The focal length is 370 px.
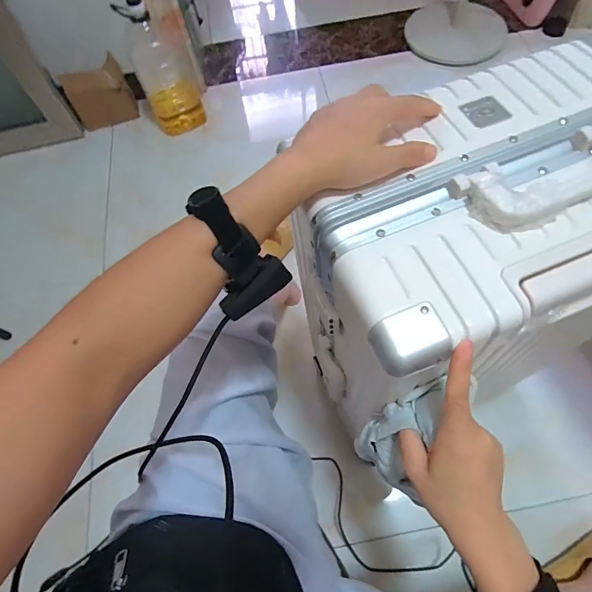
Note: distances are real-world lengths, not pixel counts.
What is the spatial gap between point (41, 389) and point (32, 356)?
0.027 meters

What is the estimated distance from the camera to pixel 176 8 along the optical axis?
1318mm

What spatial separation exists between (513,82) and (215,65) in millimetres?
1580

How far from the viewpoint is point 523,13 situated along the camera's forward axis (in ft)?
5.149

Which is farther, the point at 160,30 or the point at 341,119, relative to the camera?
the point at 160,30

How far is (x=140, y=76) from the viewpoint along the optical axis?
1.335 meters

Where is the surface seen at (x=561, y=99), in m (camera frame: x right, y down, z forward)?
(0.270, -0.196, 0.381)

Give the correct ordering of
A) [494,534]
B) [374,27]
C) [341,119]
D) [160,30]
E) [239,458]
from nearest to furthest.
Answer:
[494,534], [341,119], [239,458], [160,30], [374,27]

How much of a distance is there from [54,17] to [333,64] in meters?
0.906

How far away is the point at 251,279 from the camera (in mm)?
340

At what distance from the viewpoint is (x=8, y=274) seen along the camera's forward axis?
1282mm

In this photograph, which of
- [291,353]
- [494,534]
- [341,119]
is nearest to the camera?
[494,534]

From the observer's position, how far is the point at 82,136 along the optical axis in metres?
1.448

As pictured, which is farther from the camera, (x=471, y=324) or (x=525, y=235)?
(x=525, y=235)

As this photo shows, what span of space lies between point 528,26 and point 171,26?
1386 millimetres

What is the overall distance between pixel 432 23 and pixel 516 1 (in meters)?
0.416

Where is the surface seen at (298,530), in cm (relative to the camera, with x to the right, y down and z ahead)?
(0.4, 28.0, 41.6)

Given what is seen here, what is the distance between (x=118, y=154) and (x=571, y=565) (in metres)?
1.712

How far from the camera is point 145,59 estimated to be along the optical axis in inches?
51.95

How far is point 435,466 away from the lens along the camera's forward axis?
0.936 feet

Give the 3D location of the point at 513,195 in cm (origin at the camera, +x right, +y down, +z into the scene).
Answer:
(17.7, -7.9, 29.8)

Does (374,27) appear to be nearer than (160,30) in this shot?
No

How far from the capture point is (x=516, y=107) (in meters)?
0.380
